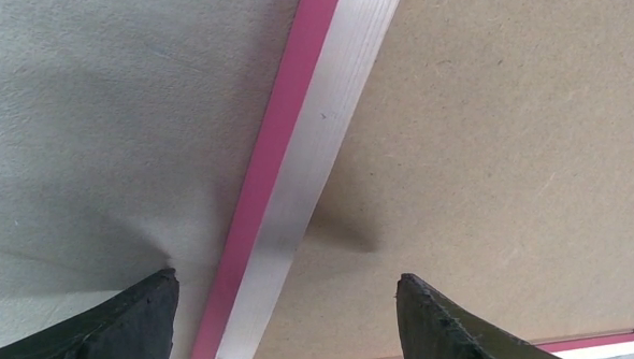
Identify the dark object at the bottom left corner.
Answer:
It looks like one of the gripper's fingers.
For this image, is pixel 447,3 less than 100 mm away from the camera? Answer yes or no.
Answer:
no
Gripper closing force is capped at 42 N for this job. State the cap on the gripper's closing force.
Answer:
The closing force is capped at 42 N.
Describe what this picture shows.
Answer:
Two dark gripper fingers reach in from the bottom over a flat grey surface and a flat brown surface, with a pink and pale strip running diagonally between them.
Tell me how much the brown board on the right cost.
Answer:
The photo doesn't show what the board cost, so I can't tell.
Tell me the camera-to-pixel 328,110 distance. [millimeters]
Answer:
118 mm
